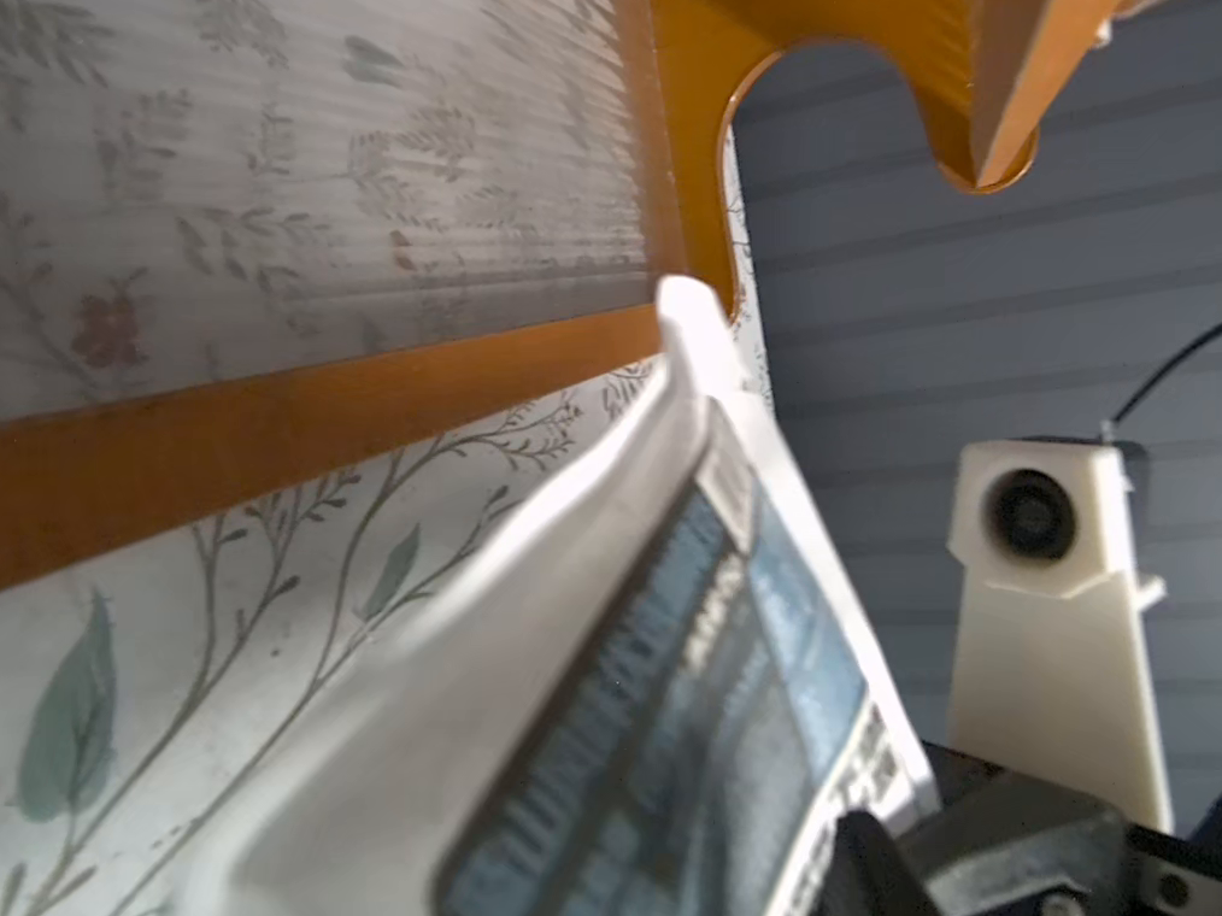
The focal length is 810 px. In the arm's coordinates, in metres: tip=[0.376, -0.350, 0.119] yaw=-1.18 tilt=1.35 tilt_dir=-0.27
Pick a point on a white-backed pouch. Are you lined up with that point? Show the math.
White-backed pouch: at (518, 855)
Where the gripper would land if it went straight down: (68, 831)
Gap right in the picture: about -0.027 m, after correcting for the viewing angle (in raw pixels, the point is right of the landing spot)
Gap up in the picture: about 0.001 m
Picture right, in the arm's axes = (cos(yaw), sin(yaw)) = (cos(-1.18), sin(-1.18)) = (0.381, -0.925)
Picture up, in the arm's axes = (-sin(yaw), cos(yaw)) = (0.925, 0.381)
Move = gap right * picture right + gap up * picture up = -0.027 * (0.381, -0.925) + 0.001 * (0.925, 0.381) = (-0.009, 0.025) m
Goal = tip + move = (0.376, -0.350) + (-0.009, 0.025) = (0.367, -0.325) m
Distance to move = sqrt((-0.009)^2 + 0.025^2) = 0.027 m
Lined up (within 0.02 m)? 0.027 >= 0.02, so no
